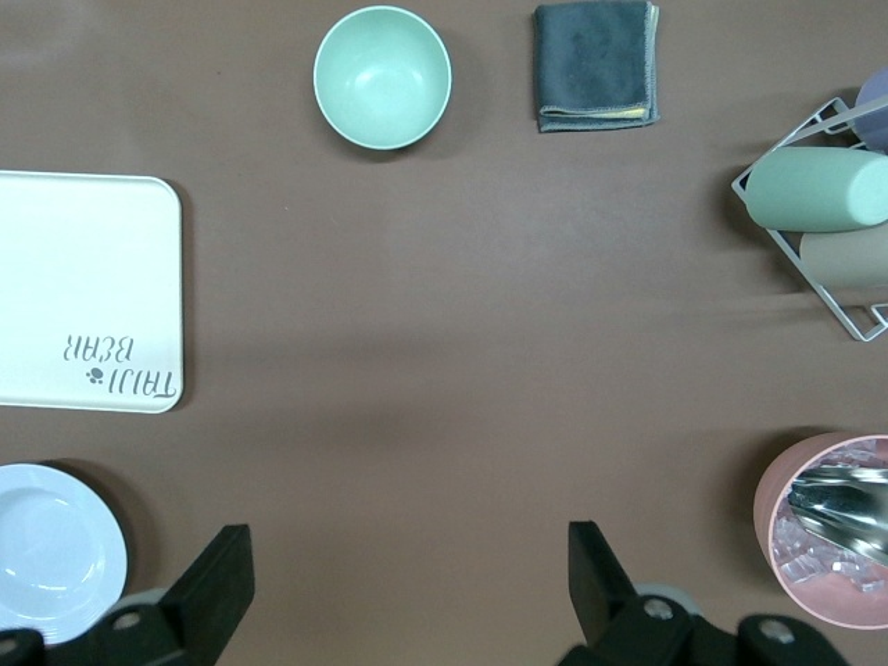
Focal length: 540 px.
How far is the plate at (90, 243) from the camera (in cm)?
61.6
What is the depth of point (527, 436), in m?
0.609
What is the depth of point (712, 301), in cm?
58.3
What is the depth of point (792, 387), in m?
0.590
